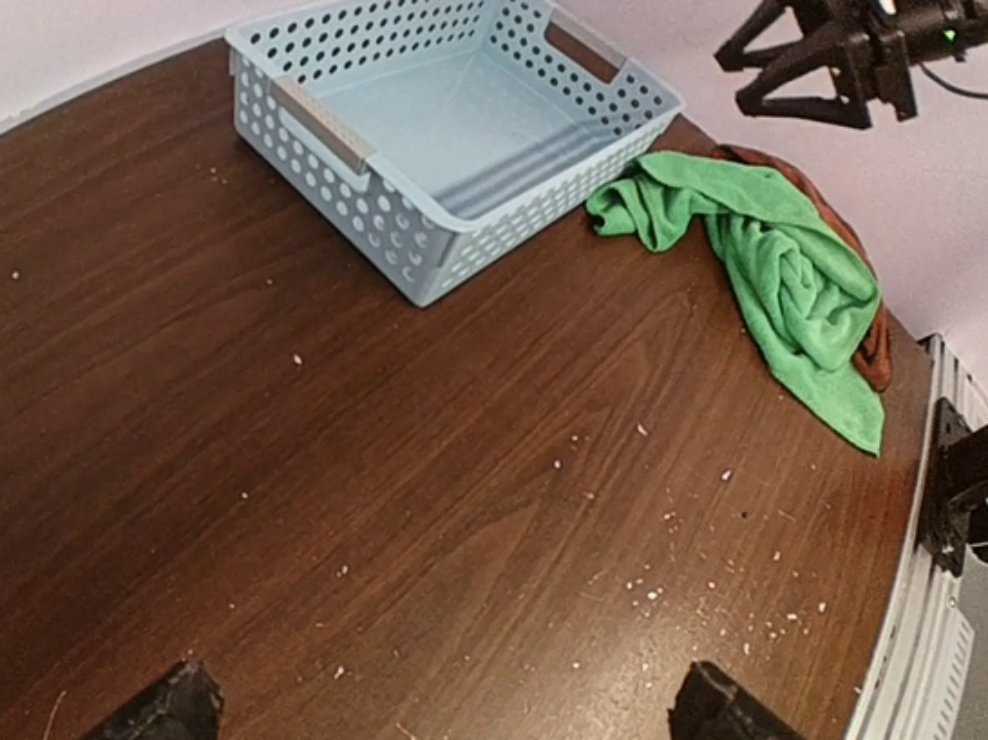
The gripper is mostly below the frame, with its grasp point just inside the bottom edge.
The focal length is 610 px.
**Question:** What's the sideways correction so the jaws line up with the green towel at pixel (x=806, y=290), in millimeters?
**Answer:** 282mm to the right

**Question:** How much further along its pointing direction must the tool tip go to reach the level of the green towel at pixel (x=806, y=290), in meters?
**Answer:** 0.345m

